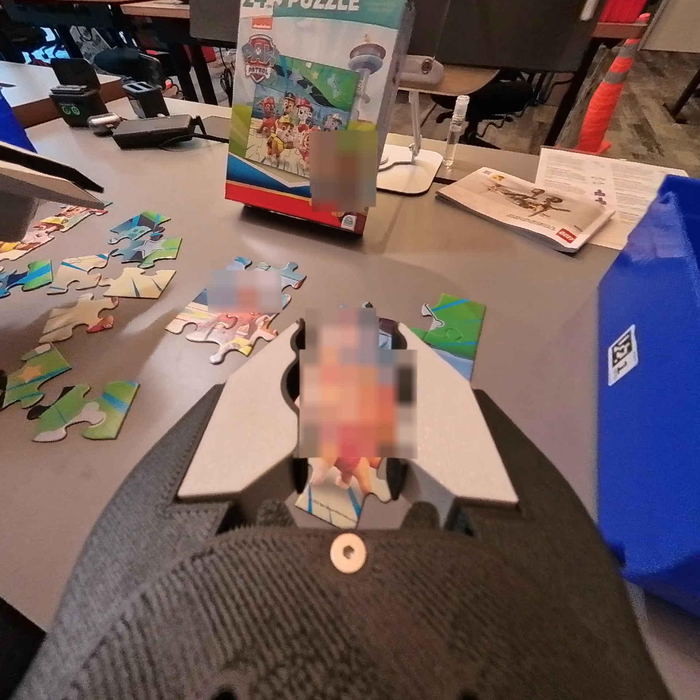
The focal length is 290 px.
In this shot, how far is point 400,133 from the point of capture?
2516mm

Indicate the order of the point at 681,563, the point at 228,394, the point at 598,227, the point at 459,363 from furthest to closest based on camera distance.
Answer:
the point at 598,227 → the point at 459,363 → the point at 681,563 → the point at 228,394

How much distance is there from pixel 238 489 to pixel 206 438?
0.018m

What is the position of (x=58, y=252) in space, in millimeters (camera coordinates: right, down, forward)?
(-339, -114, 342)

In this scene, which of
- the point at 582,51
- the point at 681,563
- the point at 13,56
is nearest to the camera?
the point at 681,563

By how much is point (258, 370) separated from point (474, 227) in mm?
378

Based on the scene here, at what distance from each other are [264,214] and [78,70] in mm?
548

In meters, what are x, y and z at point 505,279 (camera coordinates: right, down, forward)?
(0.169, -0.077, 0.319)

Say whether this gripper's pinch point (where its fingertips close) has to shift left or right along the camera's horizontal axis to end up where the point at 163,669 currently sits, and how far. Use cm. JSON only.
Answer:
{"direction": "left", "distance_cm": 2.4}

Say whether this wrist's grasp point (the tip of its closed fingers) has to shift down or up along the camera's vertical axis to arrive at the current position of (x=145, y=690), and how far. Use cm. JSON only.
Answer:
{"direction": "down", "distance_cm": 5.7}

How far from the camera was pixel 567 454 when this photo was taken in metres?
0.206

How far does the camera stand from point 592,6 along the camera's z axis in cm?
25.9

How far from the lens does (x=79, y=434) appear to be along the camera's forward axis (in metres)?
0.212

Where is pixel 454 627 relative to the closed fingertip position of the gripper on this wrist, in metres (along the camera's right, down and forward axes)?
(0.015, 0.054, -0.111)

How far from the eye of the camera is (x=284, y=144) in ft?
1.095

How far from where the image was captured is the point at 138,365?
9.79 inches

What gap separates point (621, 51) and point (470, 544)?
2997 millimetres

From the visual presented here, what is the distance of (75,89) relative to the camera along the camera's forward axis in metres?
0.548

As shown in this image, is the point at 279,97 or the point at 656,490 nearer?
the point at 656,490

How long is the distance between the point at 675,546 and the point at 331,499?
0.161 m

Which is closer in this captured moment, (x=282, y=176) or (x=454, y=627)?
(x=454, y=627)

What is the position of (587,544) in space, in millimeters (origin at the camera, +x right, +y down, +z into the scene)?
(44, 36, 55)

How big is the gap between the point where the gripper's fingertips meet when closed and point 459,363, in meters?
0.140

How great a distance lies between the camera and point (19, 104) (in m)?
0.582

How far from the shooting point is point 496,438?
0.247 ft

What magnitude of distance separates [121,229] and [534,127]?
3.517 metres
